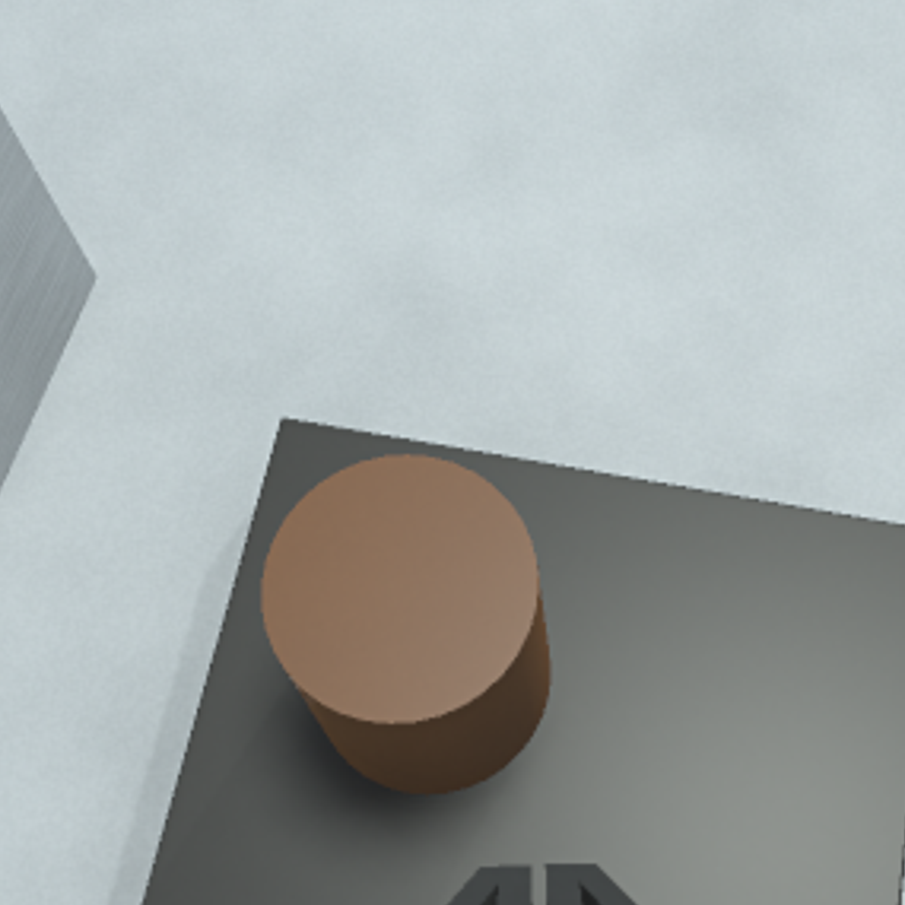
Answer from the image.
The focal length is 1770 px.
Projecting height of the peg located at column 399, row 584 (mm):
39 mm
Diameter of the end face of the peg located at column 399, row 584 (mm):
32 mm
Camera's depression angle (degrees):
67°
